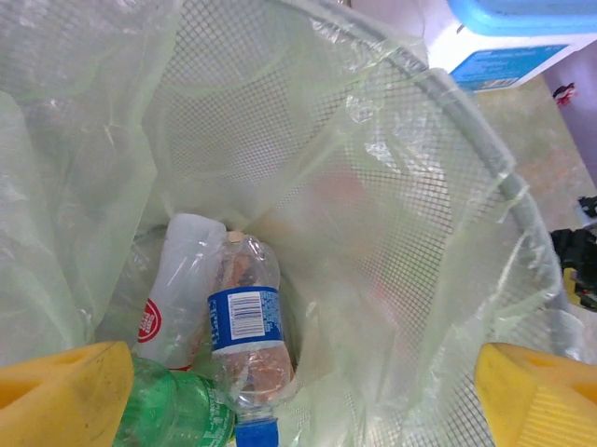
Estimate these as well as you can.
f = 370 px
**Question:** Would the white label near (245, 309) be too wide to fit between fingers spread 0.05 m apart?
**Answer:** No

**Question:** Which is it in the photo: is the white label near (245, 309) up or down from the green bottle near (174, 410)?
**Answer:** Up

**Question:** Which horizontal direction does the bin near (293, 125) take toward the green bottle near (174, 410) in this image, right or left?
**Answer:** Left

